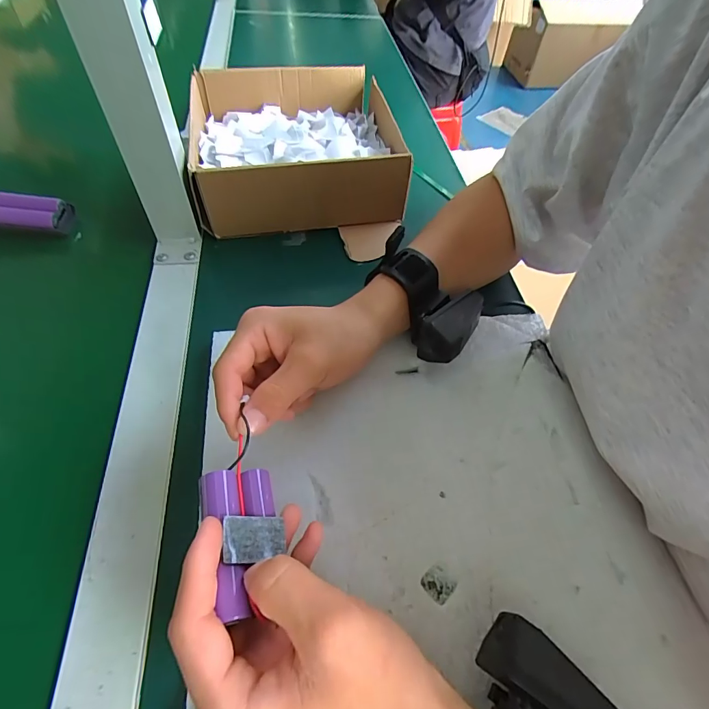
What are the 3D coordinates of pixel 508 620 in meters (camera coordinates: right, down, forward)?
(0.076, 0.131, 0.199)

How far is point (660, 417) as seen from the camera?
0.222 metres

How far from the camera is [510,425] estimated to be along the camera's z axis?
0.941 ft

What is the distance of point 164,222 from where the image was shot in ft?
1.282

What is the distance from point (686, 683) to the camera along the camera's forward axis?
0.209 metres

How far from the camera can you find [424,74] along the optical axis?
46.55 inches

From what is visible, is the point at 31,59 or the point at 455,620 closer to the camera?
the point at 455,620

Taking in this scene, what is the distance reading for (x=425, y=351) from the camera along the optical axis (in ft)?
0.973

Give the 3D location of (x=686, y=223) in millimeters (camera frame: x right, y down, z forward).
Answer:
(158, -63, 192)

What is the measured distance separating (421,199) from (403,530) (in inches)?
14.01

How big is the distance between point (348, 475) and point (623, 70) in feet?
0.908

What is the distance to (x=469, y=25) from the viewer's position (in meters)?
1.111

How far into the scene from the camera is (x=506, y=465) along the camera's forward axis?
0.889 ft

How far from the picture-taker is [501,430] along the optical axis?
28.4cm

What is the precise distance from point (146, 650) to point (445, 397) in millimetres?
232

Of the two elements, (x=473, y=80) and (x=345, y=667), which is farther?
(x=473, y=80)

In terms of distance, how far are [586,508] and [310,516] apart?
0.576 feet

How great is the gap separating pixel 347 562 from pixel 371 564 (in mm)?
14

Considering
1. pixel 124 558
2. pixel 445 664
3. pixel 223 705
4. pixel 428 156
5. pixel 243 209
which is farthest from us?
pixel 428 156

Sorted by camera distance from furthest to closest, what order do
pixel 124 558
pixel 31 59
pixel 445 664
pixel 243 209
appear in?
pixel 31 59 → pixel 243 209 → pixel 124 558 → pixel 445 664

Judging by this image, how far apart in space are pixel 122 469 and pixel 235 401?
10.2 centimetres

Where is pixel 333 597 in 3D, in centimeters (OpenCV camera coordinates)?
(-0.8, 8.9, 14.8)

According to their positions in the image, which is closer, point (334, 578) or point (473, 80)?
point (334, 578)
